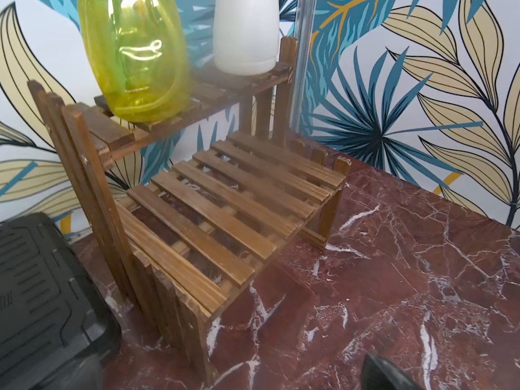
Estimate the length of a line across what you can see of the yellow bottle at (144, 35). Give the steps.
Actual size ≈ 7.9 cm
Opposite edges: (86, 51), (181, 26)
Size in pixels = sqrt((181 - 86)^2 + (51 - 26)^2) = 98 px
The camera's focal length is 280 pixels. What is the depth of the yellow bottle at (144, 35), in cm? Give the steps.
Depth = focal length * actual size / size in pixels = 280 * 7.9 / 98 = 22.6 cm
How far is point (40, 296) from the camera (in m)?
0.351
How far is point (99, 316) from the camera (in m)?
0.337
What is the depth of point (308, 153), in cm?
44.6
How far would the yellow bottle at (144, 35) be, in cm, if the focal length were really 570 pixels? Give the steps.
Depth = focal length * actual size / size in pixels = 570 * 7.9 / 98 = 45.9 cm
